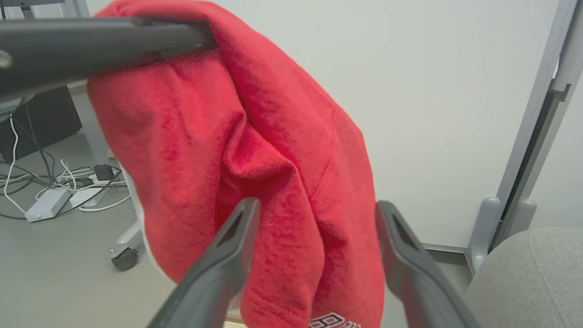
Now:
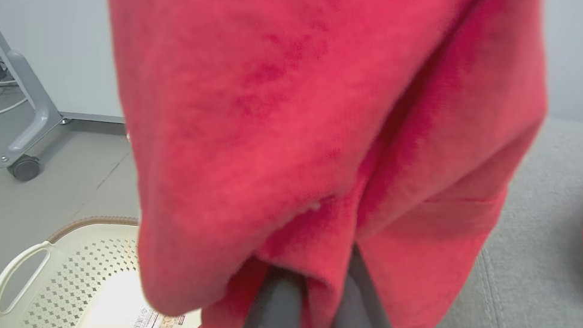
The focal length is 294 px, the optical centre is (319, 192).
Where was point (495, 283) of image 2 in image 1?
out of view
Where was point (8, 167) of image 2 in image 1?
[113, 258]
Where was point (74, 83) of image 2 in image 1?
hidden
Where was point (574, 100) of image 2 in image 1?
out of view
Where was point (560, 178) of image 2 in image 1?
out of view
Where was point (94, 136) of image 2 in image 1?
hidden
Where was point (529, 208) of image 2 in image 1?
out of view
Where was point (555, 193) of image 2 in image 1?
out of view
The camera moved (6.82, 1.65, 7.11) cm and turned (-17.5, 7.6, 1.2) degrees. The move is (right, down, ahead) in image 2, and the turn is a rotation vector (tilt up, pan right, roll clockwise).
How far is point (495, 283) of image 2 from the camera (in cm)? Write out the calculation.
Same point in image 1: out of view, so can't triangulate
Depth by eye ≈ 22.2 cm
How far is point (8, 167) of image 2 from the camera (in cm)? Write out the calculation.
Same point in image 1: (113, 258)
Lens distortion: too large to triangulate
Depth by eye ≈ 64.0 cm
